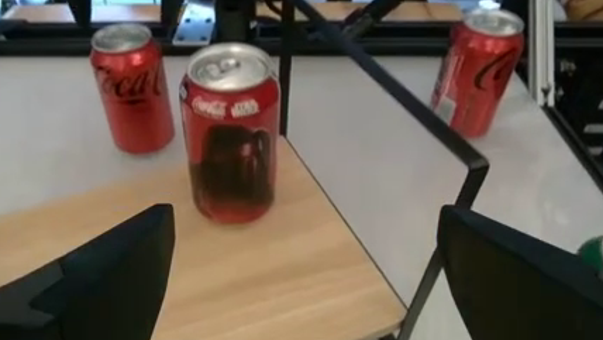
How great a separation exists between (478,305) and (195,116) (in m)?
0.215

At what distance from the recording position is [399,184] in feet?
1.472

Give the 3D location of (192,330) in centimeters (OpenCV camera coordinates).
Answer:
(-6.7, 9.8, 27.6)

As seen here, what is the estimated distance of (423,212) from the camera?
1.388ft

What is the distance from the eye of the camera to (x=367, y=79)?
1.894ft

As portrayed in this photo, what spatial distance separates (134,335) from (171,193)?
0.285 meters

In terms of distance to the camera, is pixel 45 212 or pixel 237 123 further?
pixel 45 212

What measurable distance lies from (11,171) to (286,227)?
11.64 inches

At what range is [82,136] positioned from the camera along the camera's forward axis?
47.3 cm

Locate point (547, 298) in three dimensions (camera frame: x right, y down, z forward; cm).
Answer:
(3.7, 2.0, 7.5)

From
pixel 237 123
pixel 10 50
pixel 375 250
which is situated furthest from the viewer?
pixel 10 50

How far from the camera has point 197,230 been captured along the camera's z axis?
0.332 meters

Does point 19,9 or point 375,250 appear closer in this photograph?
point 375,250

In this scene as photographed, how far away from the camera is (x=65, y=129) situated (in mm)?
479

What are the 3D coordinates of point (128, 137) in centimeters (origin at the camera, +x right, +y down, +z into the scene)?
(-17.2, -3.2, 43.7)

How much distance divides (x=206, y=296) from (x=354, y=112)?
11.95 inches

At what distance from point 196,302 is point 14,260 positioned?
0.450 ft

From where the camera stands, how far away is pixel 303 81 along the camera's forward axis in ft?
1.864

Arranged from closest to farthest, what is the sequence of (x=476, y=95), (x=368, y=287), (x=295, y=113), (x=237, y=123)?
1. (x=237, y=123)
2. (x=368, y=287)
3. (x=476, y=95)
4. (x=295, y=113)

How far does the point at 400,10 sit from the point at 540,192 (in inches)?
15.15

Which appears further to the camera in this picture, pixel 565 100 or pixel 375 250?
pixel 565 100

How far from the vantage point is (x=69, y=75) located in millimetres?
556

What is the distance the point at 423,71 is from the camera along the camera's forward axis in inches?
23.61
